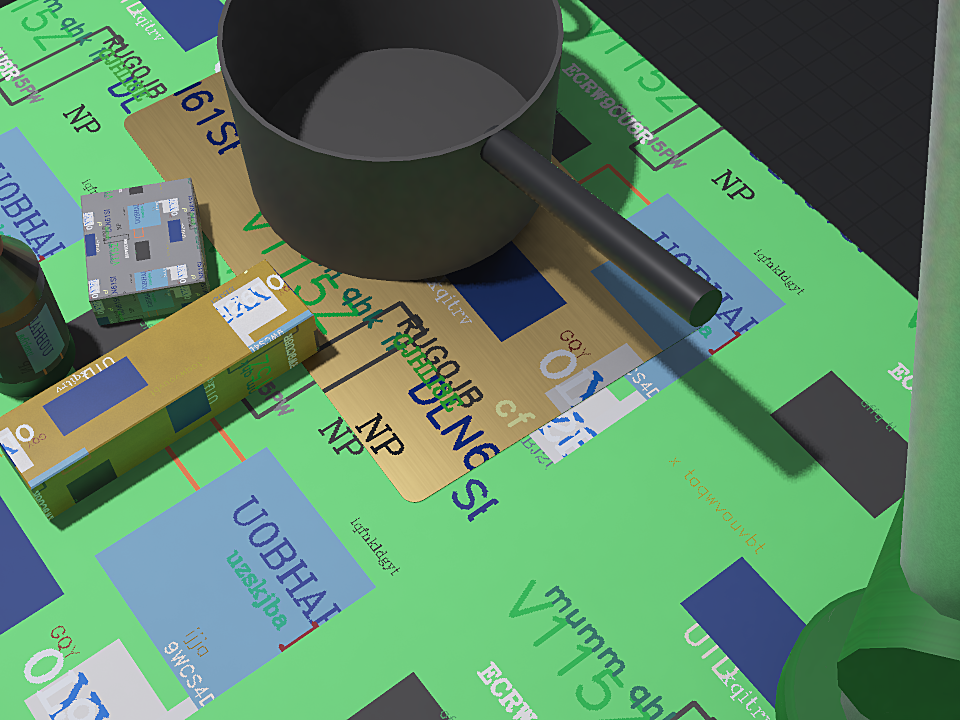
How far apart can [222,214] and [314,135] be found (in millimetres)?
82

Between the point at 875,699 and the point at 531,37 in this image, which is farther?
the point at 531,37

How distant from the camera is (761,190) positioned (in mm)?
913

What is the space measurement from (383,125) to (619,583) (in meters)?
0.348

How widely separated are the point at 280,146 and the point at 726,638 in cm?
35.9

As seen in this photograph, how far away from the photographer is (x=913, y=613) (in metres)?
0.555

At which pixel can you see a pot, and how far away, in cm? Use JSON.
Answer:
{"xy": [410, 108], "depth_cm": 94.4}

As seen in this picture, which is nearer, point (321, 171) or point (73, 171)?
point (321, 171)

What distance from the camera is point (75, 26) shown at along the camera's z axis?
0.992m

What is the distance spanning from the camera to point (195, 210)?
87.1 cm

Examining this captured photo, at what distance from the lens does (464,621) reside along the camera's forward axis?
0.758 meters

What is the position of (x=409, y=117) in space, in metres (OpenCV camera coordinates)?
(-0.046, -0.159, 0.940)

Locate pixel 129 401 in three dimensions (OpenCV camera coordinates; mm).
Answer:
(-191, 23, 785)

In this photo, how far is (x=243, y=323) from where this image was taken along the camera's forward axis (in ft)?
2.663

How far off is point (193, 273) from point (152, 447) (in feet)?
0.357

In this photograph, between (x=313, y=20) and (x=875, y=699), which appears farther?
(x=313, y=20)

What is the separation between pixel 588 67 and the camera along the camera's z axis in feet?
3.183

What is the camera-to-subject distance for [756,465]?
0.807m
